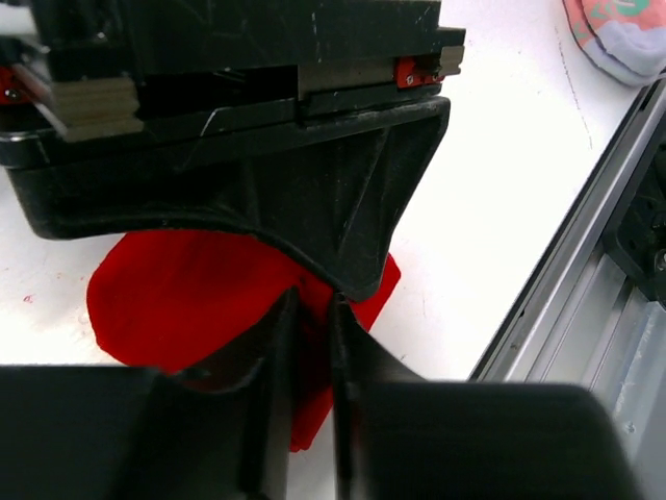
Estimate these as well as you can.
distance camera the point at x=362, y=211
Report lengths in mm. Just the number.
126
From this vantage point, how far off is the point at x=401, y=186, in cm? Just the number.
12.6
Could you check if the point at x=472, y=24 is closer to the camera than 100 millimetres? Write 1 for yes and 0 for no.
0
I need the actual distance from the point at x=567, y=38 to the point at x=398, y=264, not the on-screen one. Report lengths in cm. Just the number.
24.7
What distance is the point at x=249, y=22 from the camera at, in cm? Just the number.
6.2
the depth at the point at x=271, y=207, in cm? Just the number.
10.1
